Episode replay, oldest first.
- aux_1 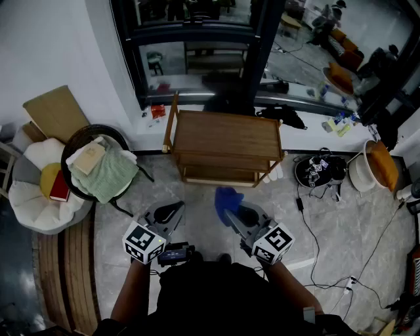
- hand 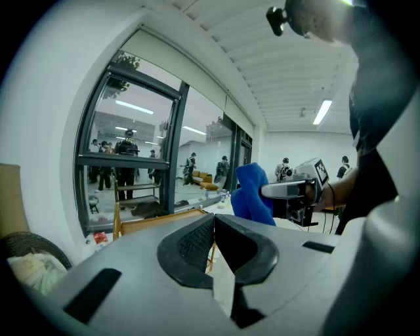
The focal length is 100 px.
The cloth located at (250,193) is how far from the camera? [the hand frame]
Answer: 0.6 ft
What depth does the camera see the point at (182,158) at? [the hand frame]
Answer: 4.3 ft
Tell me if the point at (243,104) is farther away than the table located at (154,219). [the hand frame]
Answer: yes
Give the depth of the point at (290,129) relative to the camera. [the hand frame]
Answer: 9.3 ft
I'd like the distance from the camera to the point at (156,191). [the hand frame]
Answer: 3.7 ft
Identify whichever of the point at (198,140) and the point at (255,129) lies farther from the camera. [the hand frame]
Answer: the point at (255,129)
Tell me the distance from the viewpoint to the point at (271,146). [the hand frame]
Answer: 10.7 ft
